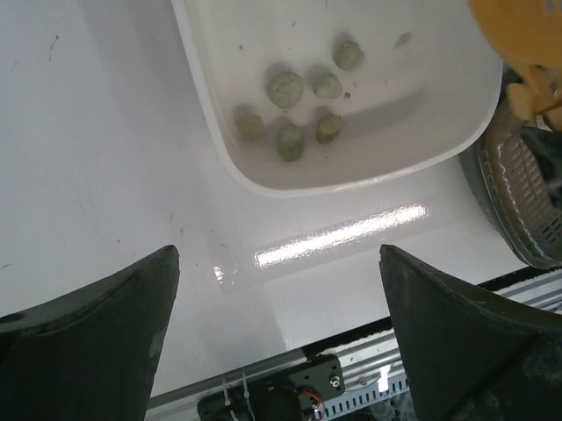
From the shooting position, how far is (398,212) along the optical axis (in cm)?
43.1

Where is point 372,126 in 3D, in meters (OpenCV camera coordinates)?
(0.100, -0.095, 0.384)

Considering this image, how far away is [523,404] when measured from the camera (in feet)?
0.21

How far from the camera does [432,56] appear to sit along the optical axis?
1.227 ft

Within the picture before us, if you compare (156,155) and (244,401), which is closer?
(156,155)

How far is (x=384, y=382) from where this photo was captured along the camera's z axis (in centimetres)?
51.2

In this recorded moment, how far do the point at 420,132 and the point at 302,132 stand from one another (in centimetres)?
13.4

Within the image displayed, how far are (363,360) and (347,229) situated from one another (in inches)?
8.28

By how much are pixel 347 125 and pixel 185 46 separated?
192mm

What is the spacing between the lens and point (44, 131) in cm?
31.8

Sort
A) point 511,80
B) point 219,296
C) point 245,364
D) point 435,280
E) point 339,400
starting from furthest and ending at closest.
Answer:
1. point 339,400
2. point 245,364
3. point 219,296
4. point 511,80
5. point 435,280

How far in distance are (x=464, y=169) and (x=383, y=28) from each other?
0.20 m

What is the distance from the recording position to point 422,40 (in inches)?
14.42

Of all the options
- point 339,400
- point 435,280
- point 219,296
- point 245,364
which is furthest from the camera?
point 339,400

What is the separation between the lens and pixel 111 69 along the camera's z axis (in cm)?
31.5

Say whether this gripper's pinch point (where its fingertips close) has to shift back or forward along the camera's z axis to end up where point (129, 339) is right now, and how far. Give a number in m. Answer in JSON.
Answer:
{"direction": "back", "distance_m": 0.049}

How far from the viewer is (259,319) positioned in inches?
17.10

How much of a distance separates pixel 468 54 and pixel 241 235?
12.04 inches

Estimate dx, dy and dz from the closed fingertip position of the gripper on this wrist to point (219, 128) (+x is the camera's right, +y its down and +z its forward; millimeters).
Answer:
(-50, -86, 127)

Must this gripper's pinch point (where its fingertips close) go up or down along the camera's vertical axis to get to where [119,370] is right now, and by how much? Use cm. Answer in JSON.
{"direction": "down", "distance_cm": 2.6}

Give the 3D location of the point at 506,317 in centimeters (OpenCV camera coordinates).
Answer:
(4.7, 2.2, 7.1)

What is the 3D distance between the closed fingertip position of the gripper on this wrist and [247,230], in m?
0.25

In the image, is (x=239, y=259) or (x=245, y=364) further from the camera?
(x=245, y=364)

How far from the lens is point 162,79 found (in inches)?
12.87

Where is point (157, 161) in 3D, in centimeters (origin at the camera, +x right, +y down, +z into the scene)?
(-12.9, -5.1, 34.9)

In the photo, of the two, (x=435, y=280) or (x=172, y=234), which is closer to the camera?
(x=435, y=280)

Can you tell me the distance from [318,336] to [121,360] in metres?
0.40
